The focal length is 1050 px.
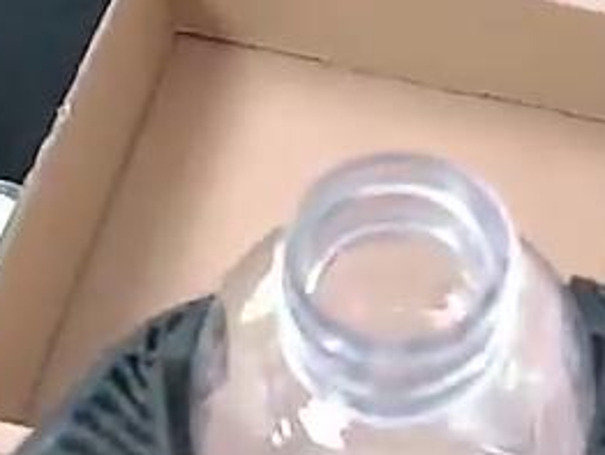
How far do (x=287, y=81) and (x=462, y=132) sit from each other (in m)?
0.05

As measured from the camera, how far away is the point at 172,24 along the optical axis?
12.29 inches

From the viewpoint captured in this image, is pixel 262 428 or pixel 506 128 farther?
pixel 506 128

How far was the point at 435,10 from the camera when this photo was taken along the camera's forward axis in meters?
0.28

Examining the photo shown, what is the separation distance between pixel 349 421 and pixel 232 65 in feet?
0.71

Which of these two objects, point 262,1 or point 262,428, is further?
point 262,1

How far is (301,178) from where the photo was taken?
0.29 m

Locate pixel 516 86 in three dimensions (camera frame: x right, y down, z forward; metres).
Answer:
(0.062, -0.041, 0.297)

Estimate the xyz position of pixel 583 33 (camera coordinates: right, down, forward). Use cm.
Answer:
(7.5, -5.2, 27.1)

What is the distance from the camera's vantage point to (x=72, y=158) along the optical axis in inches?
10.54

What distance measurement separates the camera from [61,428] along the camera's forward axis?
10.6 cm

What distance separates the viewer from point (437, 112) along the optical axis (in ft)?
0.99

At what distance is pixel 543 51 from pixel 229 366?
19.5 cm

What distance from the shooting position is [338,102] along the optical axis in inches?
12.01

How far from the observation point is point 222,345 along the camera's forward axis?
114 mm

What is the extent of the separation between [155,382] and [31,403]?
0.17 meters

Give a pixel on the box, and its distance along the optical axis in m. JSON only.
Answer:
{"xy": [382, 123], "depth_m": 0.302}

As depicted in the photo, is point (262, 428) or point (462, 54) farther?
point (462, 54)

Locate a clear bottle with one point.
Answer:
(398,400)
